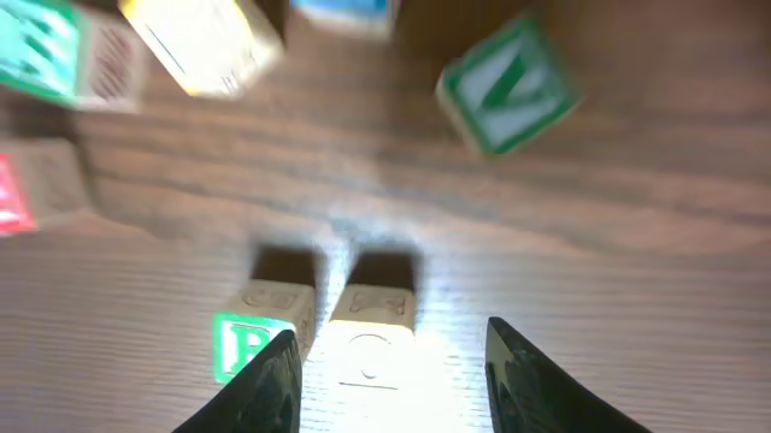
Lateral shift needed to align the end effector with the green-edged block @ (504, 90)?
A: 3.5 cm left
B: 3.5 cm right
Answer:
B: 3.5 cm right
